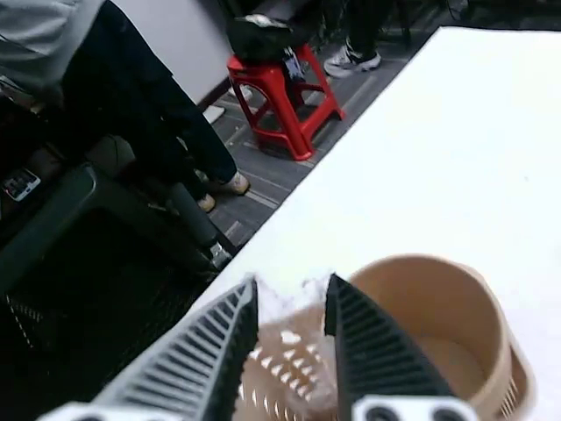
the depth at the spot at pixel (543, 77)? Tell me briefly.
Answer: The spot at pixel (543, 77) has a depth from the camera of 15.7in.
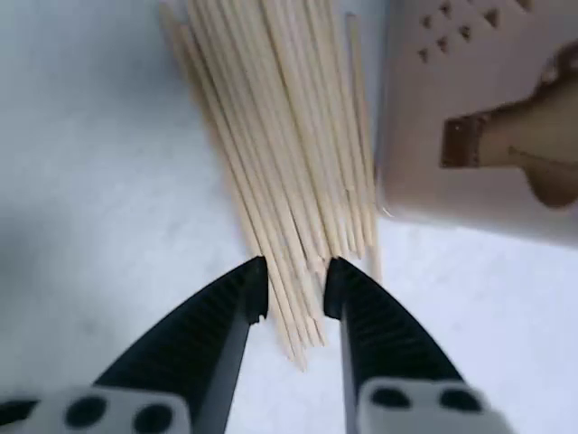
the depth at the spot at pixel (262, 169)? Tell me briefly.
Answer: The spot at pixel (262, 169) has a depth from the camera of 8.7in.
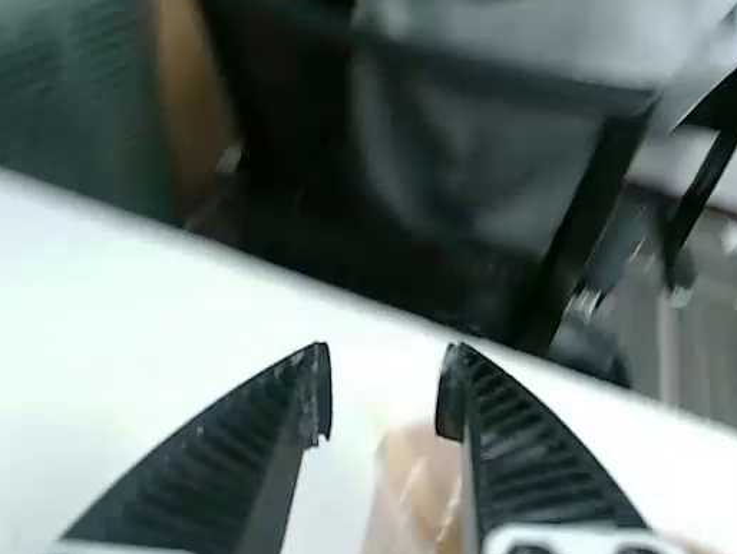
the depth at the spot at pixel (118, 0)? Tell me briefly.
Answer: The spot at pixel (118, 0) has a depth from the camera of 35.6in.
